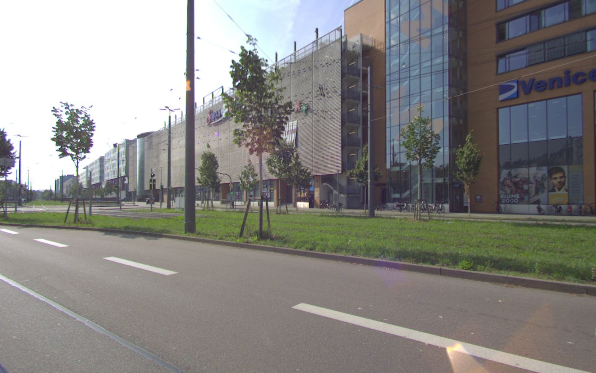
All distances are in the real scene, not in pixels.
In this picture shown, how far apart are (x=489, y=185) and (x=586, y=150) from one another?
324 inches

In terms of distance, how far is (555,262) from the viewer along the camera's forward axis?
7.28 metres

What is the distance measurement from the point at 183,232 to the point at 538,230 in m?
15.1

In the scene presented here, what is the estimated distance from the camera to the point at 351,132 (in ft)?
166

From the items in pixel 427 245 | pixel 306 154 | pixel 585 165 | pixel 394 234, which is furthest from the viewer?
pixel 306 154

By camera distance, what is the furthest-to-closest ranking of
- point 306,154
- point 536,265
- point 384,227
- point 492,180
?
point 306,154
point 492,180
point 384,227
point 536,265

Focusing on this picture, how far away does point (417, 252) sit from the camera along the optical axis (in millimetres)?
8017

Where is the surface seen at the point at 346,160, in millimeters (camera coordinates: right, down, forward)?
(6528, -3514, 49340)

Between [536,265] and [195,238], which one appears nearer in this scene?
[536,265]

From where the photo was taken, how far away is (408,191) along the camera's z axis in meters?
41.9

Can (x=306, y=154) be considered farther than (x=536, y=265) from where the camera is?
Yes

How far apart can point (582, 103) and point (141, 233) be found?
37.2 m

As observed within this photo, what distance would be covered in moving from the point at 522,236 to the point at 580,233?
259cm

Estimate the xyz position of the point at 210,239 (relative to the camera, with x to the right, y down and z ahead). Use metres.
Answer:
(-2.64, 1.54, 10.60)

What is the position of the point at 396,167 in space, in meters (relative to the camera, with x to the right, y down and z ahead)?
(11.66, -2.15, 43.37)

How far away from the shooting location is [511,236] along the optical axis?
1301 cm

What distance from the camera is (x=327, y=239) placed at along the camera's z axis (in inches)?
447

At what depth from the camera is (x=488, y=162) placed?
38.2 m

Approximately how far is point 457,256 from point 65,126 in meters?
17.7

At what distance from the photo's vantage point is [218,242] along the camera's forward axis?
10.3m

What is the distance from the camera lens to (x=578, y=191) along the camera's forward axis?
32786 mm

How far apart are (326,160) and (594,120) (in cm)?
2916

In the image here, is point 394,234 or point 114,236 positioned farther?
point 394,234
